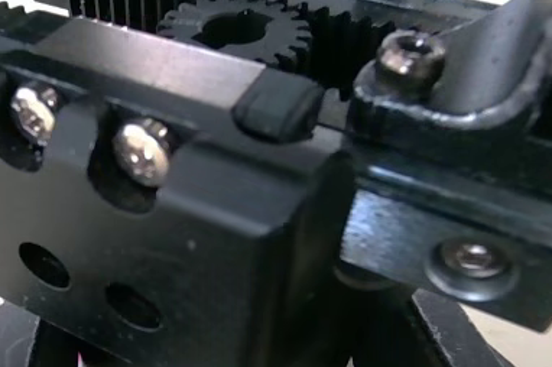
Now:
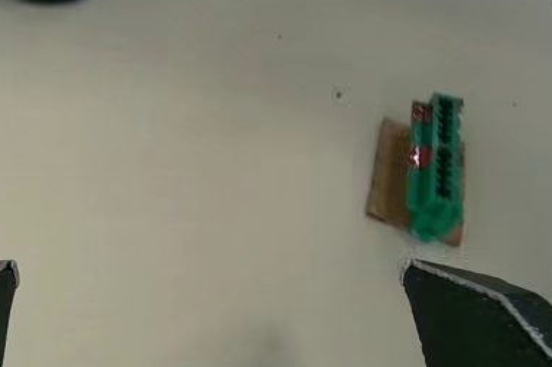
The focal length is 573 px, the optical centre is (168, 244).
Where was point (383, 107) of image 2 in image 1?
out of view
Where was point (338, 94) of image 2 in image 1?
out of view
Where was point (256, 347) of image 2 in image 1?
out of view
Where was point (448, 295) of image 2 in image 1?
on the gripper
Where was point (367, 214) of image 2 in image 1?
out of view
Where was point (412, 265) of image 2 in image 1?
on the gripper
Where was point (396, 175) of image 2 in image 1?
out of view
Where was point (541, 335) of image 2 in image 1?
on the gripper
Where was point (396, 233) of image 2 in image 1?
out of view
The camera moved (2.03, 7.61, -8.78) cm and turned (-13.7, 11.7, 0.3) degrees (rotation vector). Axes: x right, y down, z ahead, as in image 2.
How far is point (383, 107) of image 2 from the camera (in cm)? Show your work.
Same point in image 1: out of view, so can't triangulate
Depth by eye ≈ 18.7 cm
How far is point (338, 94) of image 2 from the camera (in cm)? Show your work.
Same point in image 1: out of view, so can't triangulate
Depth by eye ≈ 18.8 cm
